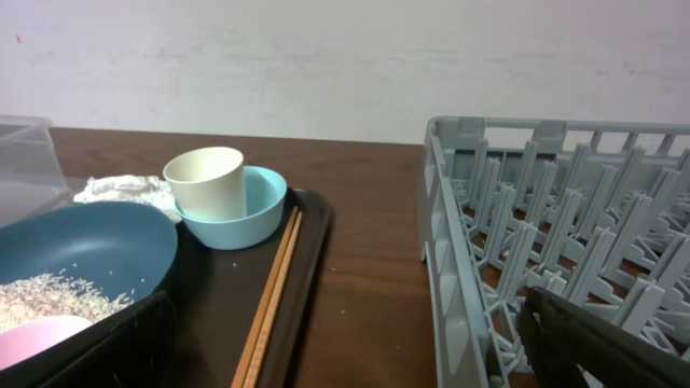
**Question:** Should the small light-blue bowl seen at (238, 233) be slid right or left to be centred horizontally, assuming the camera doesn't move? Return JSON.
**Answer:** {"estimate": "right"}

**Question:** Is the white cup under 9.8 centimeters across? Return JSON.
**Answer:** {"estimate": true}

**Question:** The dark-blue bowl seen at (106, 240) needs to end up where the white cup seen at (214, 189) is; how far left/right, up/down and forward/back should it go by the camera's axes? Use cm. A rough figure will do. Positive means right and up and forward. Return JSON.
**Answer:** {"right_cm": 12, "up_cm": 5, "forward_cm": -2}

